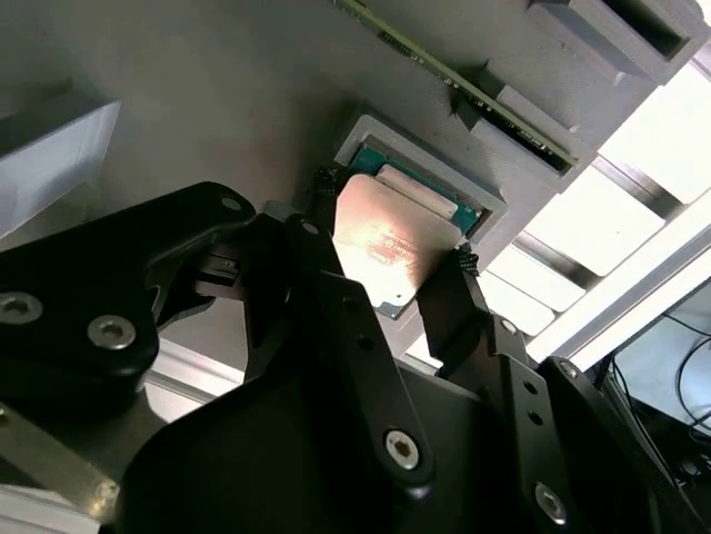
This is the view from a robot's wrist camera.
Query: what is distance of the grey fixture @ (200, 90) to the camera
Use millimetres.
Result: 138 millimetres
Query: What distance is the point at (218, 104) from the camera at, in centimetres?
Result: 14.0 centimetres
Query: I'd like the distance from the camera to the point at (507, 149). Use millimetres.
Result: 124 millimetres
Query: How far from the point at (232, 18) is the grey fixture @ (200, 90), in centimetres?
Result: 2.4 centimetres
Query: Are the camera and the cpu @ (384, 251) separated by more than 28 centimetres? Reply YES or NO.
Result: NO
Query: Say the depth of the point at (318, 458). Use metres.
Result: 0.064 metres
